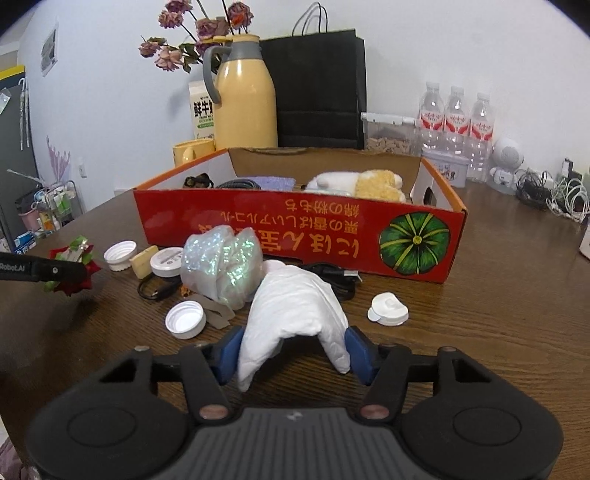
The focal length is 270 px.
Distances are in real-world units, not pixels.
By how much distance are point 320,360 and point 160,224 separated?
0.218 meters

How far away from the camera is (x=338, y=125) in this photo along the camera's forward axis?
543 mm

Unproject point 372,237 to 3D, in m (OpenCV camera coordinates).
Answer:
(0.062, -0.023, 0.213)

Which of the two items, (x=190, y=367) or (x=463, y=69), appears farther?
(x=463, y=69)

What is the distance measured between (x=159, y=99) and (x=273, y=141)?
634 mm

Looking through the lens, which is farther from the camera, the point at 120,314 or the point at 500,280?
the point at 500,280

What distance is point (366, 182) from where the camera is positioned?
0.293m

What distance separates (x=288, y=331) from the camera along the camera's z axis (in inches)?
4.42

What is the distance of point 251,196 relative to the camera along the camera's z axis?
0.221 meters

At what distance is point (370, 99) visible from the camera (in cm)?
57.5

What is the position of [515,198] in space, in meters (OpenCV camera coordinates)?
(0.510, -0.159, 0.470)

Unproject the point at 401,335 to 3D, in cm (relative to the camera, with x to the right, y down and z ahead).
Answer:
(7.3, 4.8, 17.6)

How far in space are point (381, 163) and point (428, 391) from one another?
0.342 meters

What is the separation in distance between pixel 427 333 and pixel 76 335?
0.917 ft

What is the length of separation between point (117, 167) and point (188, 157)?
0.921 m

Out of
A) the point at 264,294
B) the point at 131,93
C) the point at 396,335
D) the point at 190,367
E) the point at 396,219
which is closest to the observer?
the point at 190,367

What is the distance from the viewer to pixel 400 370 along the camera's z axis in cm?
7.5

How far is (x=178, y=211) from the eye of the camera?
252 millimetres

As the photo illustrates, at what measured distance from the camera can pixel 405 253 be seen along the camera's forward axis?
21.3 centimetres

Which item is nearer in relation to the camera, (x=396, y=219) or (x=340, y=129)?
(x=396, y=219)

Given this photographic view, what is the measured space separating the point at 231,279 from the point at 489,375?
0.160 metres

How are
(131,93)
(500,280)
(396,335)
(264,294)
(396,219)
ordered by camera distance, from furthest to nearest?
(131,93) → (500,280) → (396,219) → (396,335) → (264,294)

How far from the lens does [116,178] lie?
1.112 meters
